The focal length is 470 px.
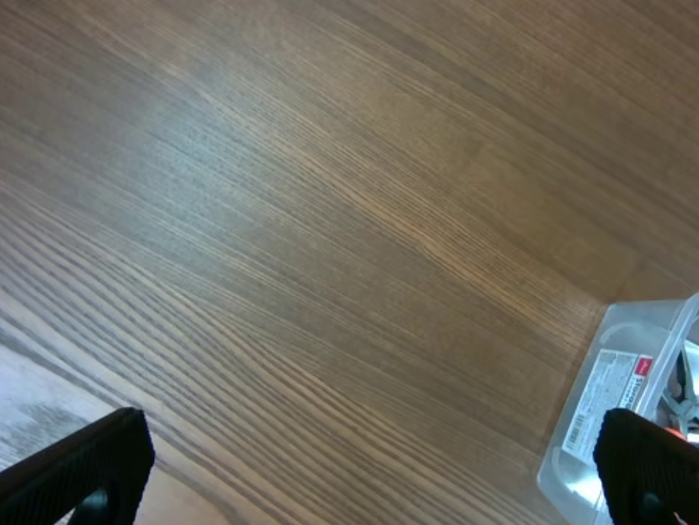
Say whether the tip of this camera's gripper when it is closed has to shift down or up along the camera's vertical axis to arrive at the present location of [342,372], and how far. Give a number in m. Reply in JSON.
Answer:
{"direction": "down", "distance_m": 0.048}

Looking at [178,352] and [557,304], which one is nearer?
[178,352]

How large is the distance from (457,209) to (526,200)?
0.058 metres

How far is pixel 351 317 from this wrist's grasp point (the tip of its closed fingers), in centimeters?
26.1

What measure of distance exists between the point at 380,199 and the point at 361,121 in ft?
0.202

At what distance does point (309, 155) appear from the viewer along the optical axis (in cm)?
36.0

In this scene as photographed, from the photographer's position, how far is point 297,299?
35.4cm

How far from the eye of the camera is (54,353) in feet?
1.115

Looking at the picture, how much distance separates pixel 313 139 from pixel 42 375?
0.254 metres

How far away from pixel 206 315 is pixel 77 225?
0.110 metres

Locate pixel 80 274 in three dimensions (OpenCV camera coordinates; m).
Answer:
(-0.189, 0.009, 0.344)

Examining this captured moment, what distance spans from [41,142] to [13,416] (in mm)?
192

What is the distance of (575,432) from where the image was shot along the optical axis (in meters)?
0.332

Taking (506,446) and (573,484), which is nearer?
(573,484)

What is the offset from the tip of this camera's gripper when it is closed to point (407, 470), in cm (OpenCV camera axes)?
(3.9, 12.3, 25.9)

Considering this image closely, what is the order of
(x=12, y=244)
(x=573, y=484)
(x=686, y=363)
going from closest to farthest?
(x=573, y=484), (x=12, y=244), (x=686, y=363)

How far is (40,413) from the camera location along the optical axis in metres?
0.338

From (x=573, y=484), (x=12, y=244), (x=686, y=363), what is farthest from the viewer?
(x=686, y=363)

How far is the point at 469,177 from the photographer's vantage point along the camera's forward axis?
0.369 metres

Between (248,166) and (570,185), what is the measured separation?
25.6 cm

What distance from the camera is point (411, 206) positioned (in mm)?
364

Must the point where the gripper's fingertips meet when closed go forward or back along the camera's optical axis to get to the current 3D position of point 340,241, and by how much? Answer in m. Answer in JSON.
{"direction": "forward", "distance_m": 0.264}

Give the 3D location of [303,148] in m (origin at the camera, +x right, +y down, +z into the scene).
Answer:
(-0.034, -0.086, 0.360)

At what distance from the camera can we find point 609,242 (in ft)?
1.232

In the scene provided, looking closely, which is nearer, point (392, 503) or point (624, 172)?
point (392, 503)

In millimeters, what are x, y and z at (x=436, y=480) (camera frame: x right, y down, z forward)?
(66, 166, 355)

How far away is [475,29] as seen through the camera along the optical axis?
0.377 m
